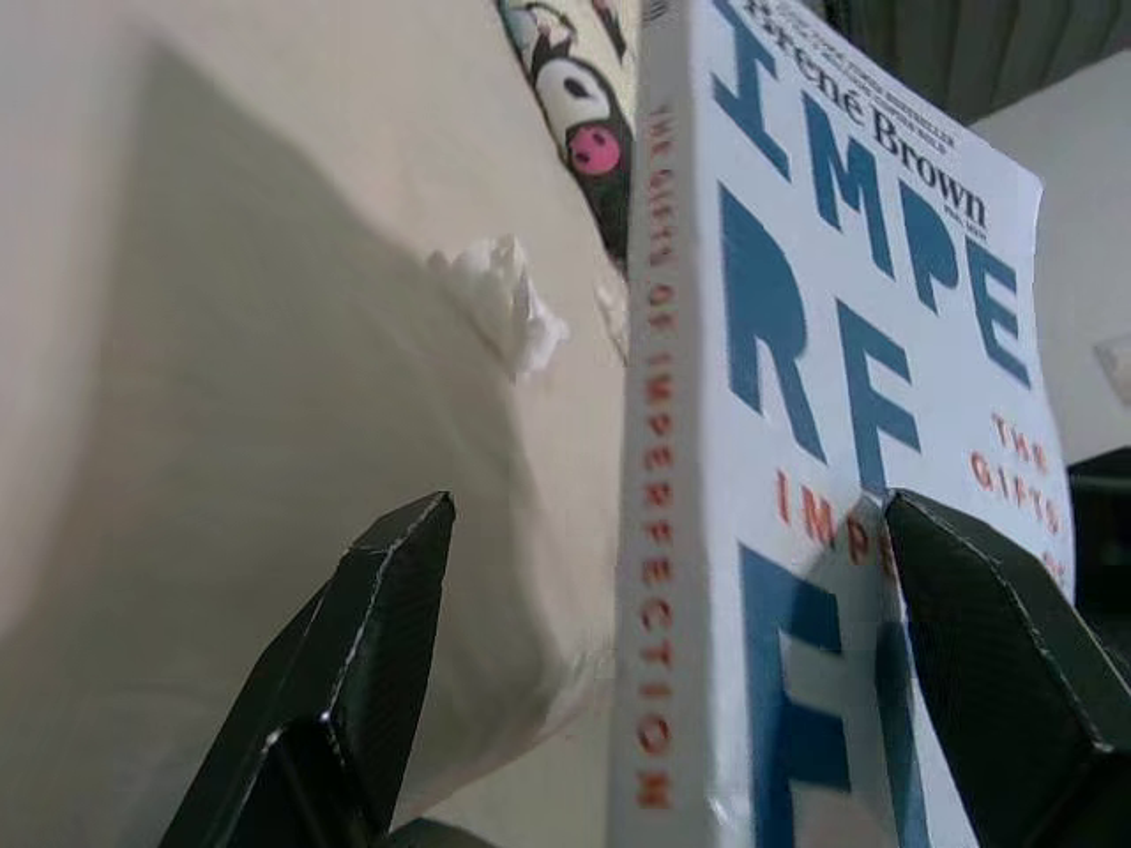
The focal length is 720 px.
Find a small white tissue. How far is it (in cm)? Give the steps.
Pixel: (488, 278)
Edge pixels: (469, 247), (550, 358)
Apparent span = √((550 − 469)² + (358 − 247)²) = 137 px
True span ≈ 5.2 cm
Depth = focal length × true span ÷ apparent span = 720 × 5.2 ÷ 137 = 27.3 cm
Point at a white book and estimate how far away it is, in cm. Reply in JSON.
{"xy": [834, 322], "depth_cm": 12.7}
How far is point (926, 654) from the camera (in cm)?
9.1
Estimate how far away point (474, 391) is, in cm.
22.7
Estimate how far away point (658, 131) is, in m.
0.12
